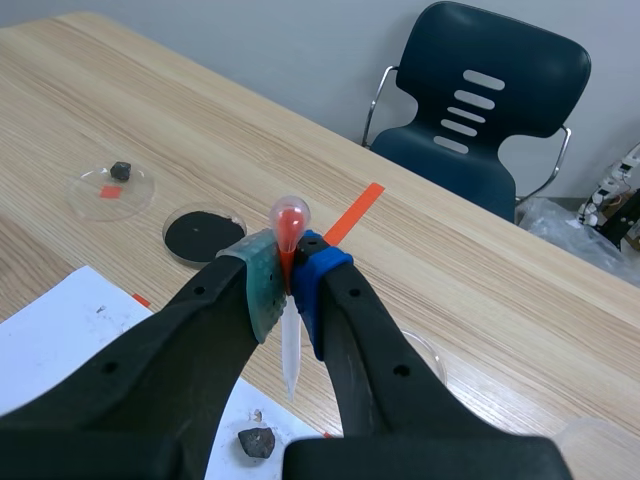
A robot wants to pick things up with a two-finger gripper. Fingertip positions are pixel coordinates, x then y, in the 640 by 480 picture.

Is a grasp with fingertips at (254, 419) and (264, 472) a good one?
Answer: Yes

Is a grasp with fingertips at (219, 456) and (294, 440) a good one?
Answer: Yes

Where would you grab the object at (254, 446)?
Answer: [[255, 417], [260, 477]]

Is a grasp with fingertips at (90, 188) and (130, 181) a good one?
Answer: No

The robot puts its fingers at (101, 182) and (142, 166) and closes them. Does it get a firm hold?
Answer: Yes

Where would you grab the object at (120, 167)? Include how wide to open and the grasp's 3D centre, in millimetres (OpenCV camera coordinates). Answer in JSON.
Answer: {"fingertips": [[102, 177], [141, 171]], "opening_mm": 43, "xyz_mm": [-245, -76, 467]}

